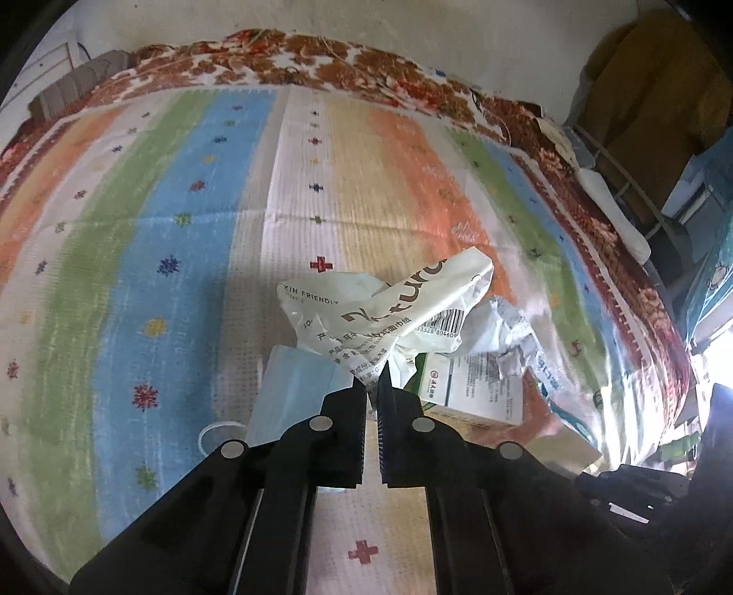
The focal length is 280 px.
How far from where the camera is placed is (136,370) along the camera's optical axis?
150 mm

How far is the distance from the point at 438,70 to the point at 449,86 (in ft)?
0.414

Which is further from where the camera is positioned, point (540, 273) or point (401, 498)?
point (540, 273)

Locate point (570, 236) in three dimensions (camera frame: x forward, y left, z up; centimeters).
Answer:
(49.2, -43.8, 14.6)

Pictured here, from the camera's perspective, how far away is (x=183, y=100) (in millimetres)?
351

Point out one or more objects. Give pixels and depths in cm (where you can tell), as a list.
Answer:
- cream tissue wrapper [390,302]: 13.4 cm
- crumpled white paper [509,330]: 20.6 cm
- red-brown floral blanket [321,60]

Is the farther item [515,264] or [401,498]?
[515,264]

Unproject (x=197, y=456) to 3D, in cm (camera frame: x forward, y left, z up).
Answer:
(13.9, 11.4, -10.1)

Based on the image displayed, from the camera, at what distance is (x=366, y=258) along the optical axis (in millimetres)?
270

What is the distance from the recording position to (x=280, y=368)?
18.1 cm

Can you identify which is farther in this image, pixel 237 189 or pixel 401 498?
pixel 237 189

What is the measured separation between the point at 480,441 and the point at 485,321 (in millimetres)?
103

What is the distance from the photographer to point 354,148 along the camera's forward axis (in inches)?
14.84

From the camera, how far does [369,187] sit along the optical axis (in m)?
0.333

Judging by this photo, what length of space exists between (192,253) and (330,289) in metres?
0.163

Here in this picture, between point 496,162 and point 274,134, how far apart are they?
0.500 m

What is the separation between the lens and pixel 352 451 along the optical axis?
6.9 centimetres

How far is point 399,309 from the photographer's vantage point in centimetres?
13.0
